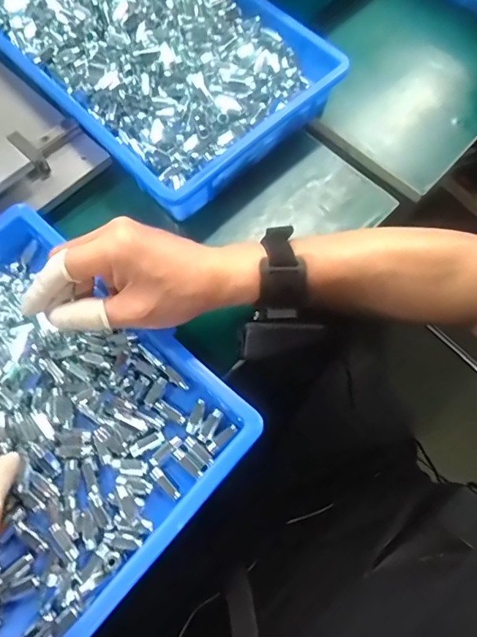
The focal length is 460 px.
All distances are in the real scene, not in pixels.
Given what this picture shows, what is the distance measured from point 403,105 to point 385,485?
421 millimetres

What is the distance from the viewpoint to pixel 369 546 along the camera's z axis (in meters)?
0.53

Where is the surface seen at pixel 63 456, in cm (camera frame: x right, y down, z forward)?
(-13.6, 10.6, 37.6)

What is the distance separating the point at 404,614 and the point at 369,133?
1.430ft

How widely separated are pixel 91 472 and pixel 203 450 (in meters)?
0.09

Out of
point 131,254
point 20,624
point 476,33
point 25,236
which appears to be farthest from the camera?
point 476,33

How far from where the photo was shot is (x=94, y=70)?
0.44 metres

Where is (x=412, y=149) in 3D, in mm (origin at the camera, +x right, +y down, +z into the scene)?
(193, -187, 492)

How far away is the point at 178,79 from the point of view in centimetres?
43.9

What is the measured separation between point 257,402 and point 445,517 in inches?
9.01

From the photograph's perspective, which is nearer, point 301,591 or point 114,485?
point 114,485

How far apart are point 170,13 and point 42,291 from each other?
0.34 m

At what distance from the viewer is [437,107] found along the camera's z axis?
497mm

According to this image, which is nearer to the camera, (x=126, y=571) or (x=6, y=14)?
(x=126, y=571)

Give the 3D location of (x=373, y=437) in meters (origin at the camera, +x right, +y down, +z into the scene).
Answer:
(0.154, 0.133, 0.534)

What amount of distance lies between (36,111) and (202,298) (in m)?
0.29

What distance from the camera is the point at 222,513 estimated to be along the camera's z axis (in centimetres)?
57.4

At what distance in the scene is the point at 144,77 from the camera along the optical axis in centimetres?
43.8

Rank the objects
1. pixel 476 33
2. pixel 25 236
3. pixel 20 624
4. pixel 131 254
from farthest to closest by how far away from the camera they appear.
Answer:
pixel 476 33, pixel 25 236, pixel 20 624, pixel 131 254

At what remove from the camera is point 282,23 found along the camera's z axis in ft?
1.51

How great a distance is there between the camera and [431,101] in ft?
1.63

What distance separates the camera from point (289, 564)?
0.55 metres

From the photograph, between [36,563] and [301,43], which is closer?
[36,563]
